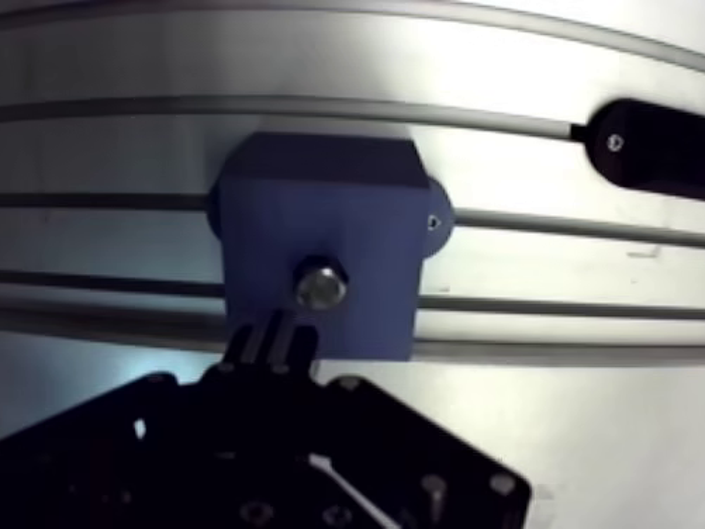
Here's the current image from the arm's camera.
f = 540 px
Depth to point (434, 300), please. About 29.1 centimetres
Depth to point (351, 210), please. About 18.7 centimetres
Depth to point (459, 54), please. About 22.6 centimetres
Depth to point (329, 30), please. About 22.3 centimetres
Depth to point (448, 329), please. About 29.4 centimetres
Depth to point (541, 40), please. About 22.1 centimetres
